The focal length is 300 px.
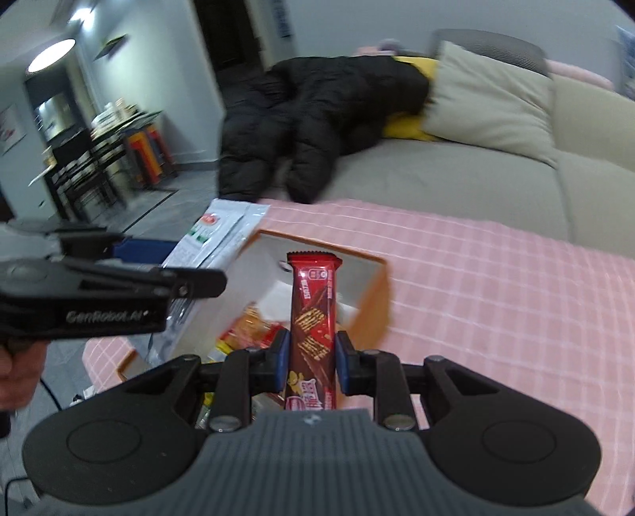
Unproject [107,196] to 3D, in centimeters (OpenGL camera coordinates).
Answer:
(-201.7, 69.0, -234.1)

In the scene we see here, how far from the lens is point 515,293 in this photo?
388 mm

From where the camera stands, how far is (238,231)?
20.9 centimetres

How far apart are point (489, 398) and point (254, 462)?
5.6 centimetres

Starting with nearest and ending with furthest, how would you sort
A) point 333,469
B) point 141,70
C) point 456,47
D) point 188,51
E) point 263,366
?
point 333,469, point 263,366, point 456,47, point 188,51, point 141,70

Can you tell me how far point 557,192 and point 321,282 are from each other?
2.575ft

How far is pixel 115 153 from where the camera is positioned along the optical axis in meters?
2.448

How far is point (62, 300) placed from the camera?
8.3 centimetres

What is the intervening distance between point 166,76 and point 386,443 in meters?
2.680

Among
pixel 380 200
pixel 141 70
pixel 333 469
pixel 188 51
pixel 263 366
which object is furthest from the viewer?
pixel 141 70

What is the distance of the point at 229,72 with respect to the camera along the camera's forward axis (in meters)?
3.315

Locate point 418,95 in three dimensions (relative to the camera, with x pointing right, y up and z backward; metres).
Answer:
(0.304, 0.499, -0.719)

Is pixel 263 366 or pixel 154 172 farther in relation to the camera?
pixel 154 172

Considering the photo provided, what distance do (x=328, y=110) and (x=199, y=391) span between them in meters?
0.763

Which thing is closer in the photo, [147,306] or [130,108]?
[147,306]

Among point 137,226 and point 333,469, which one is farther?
point 137,226

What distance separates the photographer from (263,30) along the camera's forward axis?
2.141m

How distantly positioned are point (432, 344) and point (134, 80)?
122.81 inches

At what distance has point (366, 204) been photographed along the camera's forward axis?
66.2 centimetres

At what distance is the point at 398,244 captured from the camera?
1.741 feet

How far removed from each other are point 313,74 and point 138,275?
0.934m

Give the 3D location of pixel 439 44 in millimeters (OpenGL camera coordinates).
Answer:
(503, 889, -857)

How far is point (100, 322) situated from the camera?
3.76 inches
